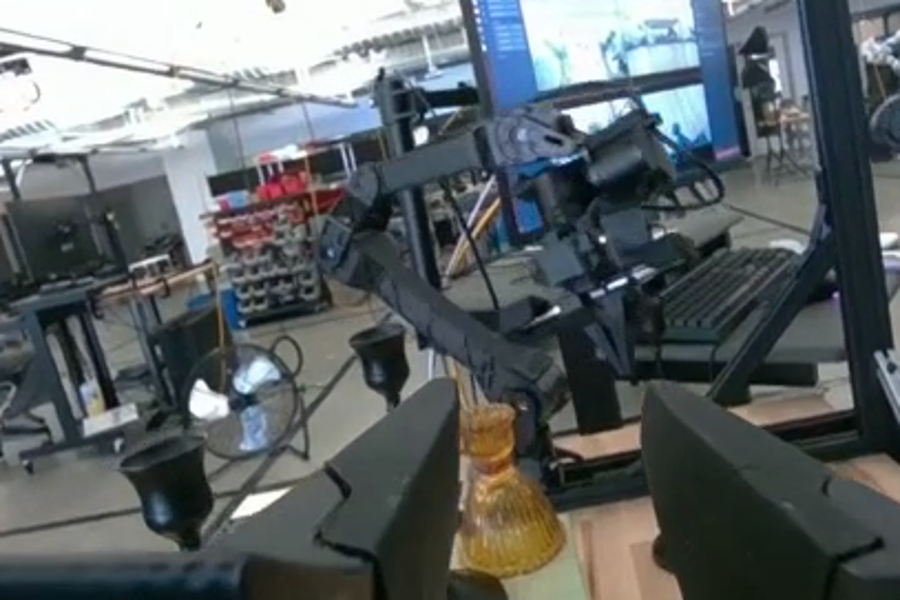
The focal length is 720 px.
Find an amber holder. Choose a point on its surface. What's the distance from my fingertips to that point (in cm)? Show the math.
Where the fingertips would meet: pixel (554, 409), depth ≈ 11.0 cm
Amber holder: pixel (494, 499), depth ≈ 44.4 cm
Forward = object depth - fingertip depth = 44.4 - 11.0 = 33.4 cm
Right of the fingertips ≈ -0.6 cm
Down from the fingertips ≈ 11.4 cm
Total distance = √(forward² + right² + down²) = √(33.4² + (-0.6)² + 11.4²) = 35.3 cm
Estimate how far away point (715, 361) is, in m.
0.870
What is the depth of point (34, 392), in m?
3.915
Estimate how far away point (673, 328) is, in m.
0.951
